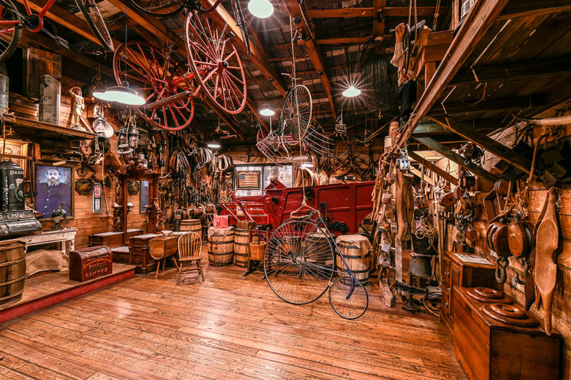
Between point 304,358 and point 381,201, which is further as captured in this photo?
point 381,201

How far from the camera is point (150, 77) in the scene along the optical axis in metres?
4.41

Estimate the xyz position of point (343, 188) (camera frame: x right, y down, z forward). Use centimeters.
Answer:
(126, -4, 479)

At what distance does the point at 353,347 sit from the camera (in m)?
2.51

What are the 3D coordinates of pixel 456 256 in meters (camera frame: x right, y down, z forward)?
(2.09, 0.82, 2.72)

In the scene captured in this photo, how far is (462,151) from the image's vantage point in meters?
2.85

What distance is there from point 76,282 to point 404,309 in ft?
17.9

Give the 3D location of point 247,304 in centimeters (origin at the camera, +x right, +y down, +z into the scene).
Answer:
(-60, 182, 352)

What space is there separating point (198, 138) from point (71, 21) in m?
5.64

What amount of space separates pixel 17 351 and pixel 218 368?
227cm

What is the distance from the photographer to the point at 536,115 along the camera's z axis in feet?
6.72

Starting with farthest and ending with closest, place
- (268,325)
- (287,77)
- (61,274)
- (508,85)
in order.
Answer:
(287,77) > (61,274) > (268,325) > (508,85)

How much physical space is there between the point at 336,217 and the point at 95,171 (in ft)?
19.2

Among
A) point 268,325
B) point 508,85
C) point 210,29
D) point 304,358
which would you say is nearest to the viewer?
point 508,85

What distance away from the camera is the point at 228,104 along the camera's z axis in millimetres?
7531

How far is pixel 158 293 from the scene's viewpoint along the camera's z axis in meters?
3.90

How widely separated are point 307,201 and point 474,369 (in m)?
3.54

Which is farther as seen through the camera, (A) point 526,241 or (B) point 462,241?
(B) point 462,241

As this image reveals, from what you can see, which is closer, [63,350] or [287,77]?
[63,350]

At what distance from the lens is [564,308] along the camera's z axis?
5.41ft

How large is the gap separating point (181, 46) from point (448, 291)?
6498 millimetres

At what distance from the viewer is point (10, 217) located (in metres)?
3.23

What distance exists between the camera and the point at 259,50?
503cm
